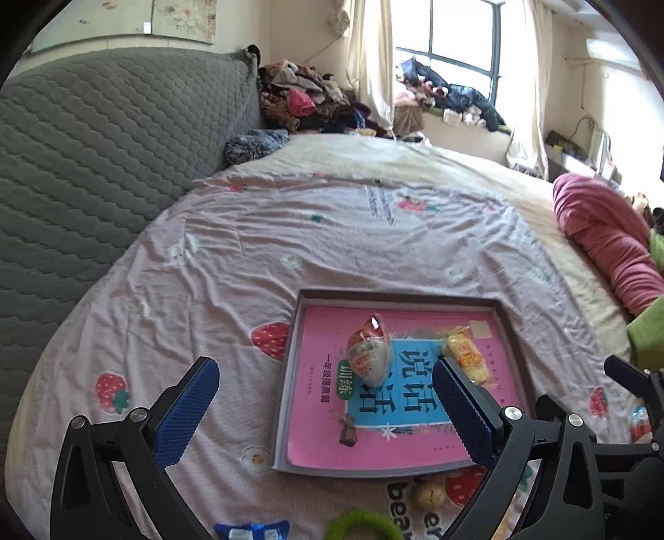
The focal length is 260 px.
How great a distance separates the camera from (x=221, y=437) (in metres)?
0.23

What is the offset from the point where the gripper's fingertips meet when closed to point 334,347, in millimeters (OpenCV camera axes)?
(8, 48, 194)

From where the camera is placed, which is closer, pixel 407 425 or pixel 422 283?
pixel 407 425

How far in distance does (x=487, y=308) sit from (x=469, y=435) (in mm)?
353

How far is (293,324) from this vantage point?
0.32 m

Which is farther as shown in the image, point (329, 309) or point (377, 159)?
point (377, 159)

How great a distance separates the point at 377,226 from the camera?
51.7cm

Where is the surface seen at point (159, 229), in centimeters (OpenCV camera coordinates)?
(-38.5, -12.5, 48.6)

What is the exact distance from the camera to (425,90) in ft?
6.35

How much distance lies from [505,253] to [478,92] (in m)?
2.74

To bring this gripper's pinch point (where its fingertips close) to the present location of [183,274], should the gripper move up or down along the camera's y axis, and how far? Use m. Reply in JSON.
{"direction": "up", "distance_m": 0.052}

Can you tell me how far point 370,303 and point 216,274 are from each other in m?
0.26

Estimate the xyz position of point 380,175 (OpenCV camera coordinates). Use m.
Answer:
(0.175, -0.363, 0.800)

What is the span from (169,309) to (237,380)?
174mm

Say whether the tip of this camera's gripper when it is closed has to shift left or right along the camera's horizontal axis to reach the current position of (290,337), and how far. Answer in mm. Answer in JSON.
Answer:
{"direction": "left", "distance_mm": 46}

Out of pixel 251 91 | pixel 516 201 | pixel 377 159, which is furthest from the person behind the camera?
pixel 251 91

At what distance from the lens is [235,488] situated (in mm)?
187

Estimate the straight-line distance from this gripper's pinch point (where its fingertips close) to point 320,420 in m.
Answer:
0.17

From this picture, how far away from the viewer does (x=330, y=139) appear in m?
1.24

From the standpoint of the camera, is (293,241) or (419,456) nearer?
(419,456)

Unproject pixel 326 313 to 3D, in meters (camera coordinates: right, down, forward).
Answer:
(-0.003, 0.042, 0.361)

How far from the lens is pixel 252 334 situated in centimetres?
33.4

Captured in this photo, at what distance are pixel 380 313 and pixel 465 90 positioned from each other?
2.96 m

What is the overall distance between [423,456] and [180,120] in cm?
107.0

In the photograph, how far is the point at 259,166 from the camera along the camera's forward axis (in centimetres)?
88.0

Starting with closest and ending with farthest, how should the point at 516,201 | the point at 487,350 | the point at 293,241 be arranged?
the point at 487,350
the point at 293,241
the point at 516,201

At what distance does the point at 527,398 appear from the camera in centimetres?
23.7
